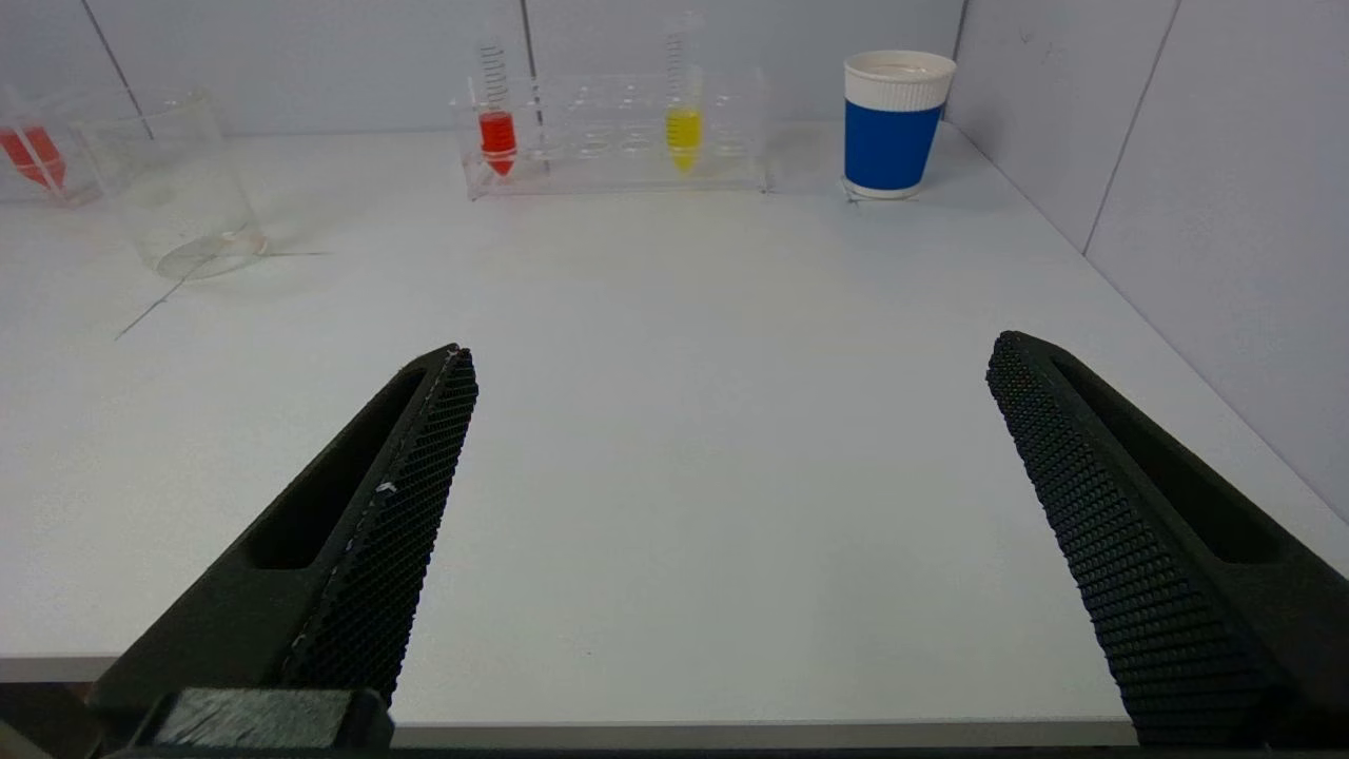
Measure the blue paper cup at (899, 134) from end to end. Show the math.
Real size: about 11.1 cm
Edges: (899, 197), (900, 51)
Apparent size = sqrt((900 - 899)^2 + (197 - 51)^2) = 146 px
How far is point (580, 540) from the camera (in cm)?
27.6
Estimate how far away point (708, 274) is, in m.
0.442
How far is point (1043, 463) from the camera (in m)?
0.108
